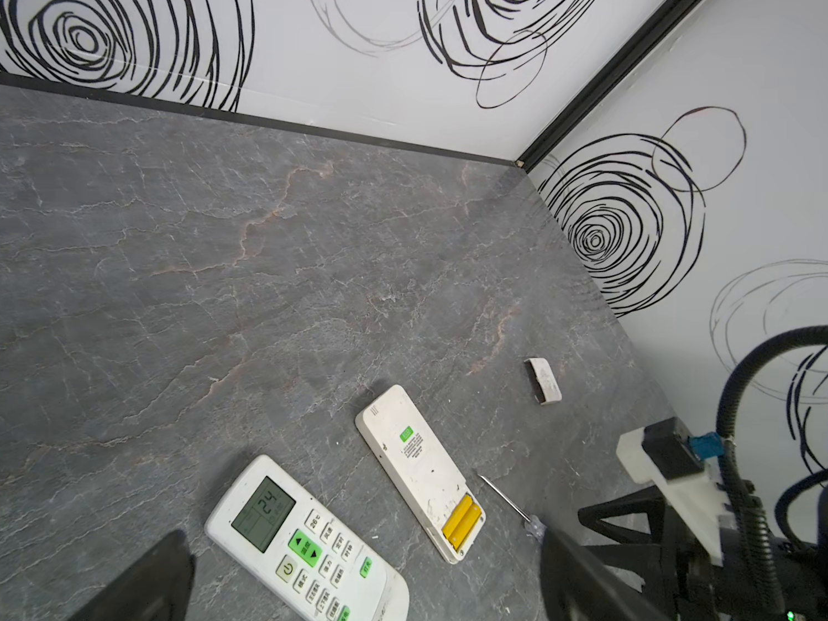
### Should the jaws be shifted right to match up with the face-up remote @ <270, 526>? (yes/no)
No

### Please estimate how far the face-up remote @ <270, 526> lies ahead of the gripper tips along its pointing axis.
0.102m

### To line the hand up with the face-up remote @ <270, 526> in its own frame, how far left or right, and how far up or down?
0.061m left / 0.122m down

